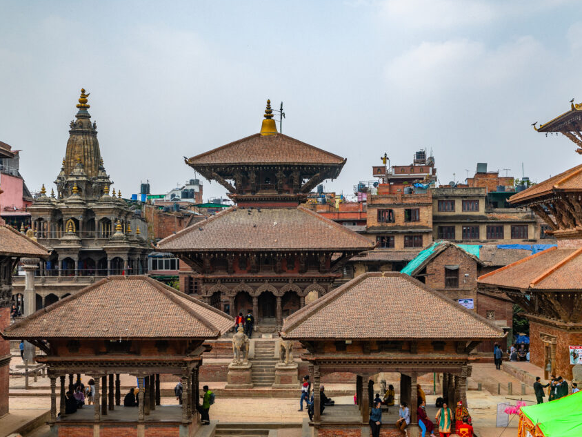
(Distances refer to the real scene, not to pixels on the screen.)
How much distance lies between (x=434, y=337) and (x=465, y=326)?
42.6 inches

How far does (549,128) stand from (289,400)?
59.8 feet

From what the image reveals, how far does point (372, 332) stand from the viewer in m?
19.7

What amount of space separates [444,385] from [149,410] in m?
10.1

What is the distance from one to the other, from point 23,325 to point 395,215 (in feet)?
131

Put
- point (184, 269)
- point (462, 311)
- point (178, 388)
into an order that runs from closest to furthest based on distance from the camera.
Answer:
point (462, 311) < point (178, 388) < point (184, 269)

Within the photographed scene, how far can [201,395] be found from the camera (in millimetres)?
25559

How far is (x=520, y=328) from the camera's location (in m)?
41.9

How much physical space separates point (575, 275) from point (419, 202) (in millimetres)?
29670

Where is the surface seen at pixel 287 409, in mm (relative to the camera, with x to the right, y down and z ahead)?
(-121, 7464, 25594)

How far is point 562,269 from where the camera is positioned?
2686 centimetres

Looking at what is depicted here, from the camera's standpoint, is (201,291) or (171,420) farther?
(201,291)

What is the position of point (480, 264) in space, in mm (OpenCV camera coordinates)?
(11811, 2841, 40904)

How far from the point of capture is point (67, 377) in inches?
1285

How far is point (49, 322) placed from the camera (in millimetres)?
20194

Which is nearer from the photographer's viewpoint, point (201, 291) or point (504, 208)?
point (201, 291)

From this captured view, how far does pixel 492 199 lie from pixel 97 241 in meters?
37.0

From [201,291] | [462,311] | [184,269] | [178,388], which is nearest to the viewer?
[462,311]

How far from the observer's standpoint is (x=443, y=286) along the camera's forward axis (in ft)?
132

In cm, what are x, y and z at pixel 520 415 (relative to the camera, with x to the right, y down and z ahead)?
(588, 504, 1677)

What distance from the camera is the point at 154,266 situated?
62.5 metres

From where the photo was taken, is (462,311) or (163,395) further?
(163,395)

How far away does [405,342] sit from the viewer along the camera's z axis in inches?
800
